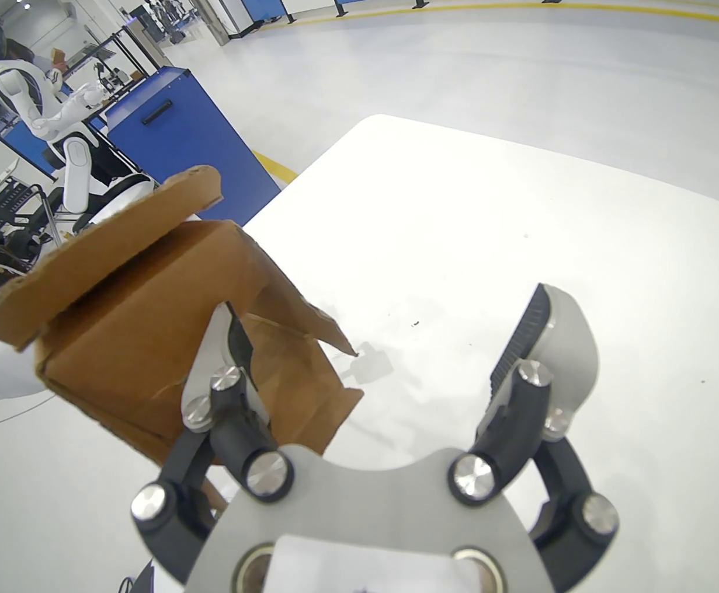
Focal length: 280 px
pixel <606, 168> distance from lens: 0.41 m
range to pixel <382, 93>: 2.15 m
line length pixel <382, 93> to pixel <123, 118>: 1.87 m
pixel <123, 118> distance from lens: 0.98 m
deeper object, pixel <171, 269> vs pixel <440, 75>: pixel <440, 75>
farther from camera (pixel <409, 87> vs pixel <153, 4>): pixel <153, 4>
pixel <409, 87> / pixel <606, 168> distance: 2.17 m
